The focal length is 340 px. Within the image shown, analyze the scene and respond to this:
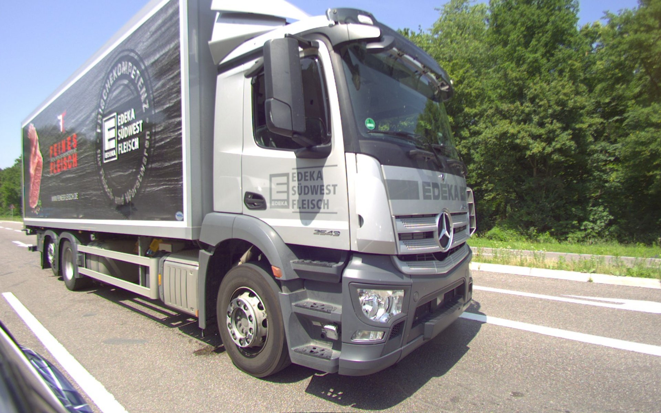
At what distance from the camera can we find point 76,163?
5.87 m

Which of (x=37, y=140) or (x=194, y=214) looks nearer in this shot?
(x=194, y=214)

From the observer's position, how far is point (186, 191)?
3.53 m

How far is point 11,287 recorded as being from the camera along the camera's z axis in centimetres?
686

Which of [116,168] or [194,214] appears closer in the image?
[194,214]

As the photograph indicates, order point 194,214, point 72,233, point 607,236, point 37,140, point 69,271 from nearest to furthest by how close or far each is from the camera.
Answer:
point 194,214, point 72,233, point 69,271, point 37,140, point 607,236

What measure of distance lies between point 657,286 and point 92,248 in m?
9.52

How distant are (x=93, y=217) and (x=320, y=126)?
386cm

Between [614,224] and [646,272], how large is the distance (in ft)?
61.0

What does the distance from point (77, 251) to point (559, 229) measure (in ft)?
75.3

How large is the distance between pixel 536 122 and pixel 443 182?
20.0 metres

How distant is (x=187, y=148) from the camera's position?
3.48 m

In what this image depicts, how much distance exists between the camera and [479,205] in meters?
3.72

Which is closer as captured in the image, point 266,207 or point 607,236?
point 266,207

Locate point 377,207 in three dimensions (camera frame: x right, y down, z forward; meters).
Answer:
(0.35, 0.02, 2.33)

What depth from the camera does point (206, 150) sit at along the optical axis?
3.50 m

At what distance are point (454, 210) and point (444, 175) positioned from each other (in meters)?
0.35

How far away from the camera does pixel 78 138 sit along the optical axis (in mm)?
5616

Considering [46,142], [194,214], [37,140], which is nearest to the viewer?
[194,214]

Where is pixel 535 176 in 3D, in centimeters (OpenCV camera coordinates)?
(1287, -170, 2108)

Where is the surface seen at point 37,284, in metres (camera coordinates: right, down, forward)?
(-5.99, 1.61, 7.16)

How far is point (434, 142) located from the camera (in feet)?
9.81

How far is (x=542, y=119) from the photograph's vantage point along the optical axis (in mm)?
18688
